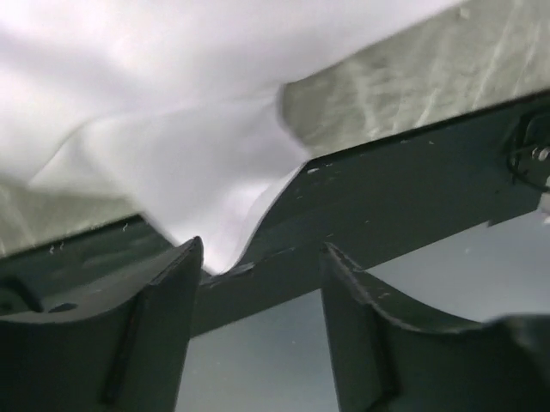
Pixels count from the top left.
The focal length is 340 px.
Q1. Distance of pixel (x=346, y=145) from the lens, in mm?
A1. Close to 251 millimetres.

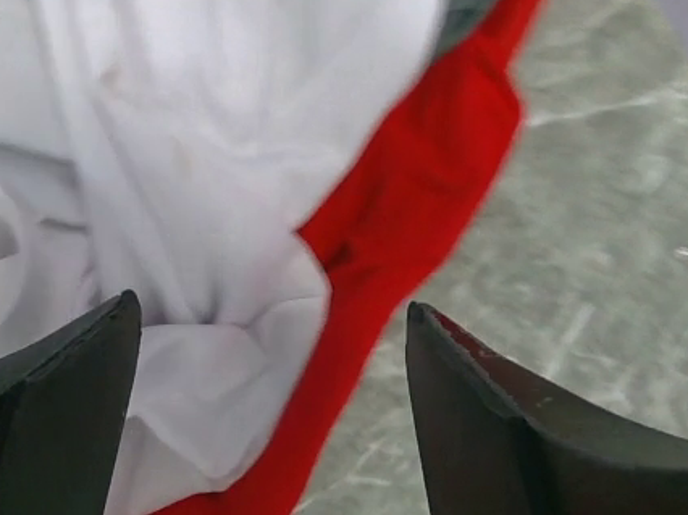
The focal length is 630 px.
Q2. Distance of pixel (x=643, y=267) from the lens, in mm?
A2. Close to 434 millimetres.

